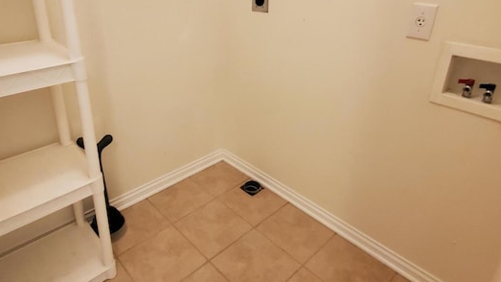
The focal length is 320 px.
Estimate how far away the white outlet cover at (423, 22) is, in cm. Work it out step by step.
Edges: (426, 3), (417, 40)
True size ≈ 13.5 cm
Apparent size = sqrt((426 - 417)^2 + (40 - 3)^2) = 38 px
Distance from the camera = focal length * true size / apparent size = 320 * 13.5 / 38 = 113.7 cm
